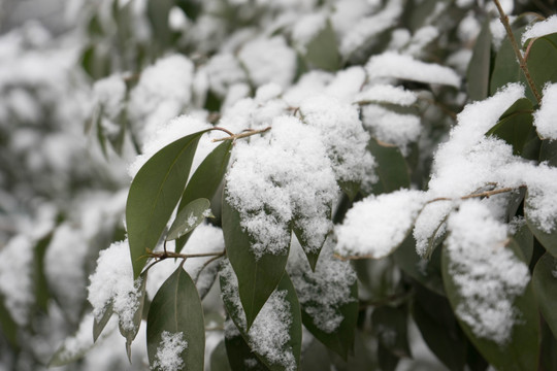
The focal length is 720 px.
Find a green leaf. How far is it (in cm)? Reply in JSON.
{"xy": [157, 196], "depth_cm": 37.2}
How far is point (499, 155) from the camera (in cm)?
36.1
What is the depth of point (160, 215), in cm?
37.2
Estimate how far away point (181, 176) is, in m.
0.376
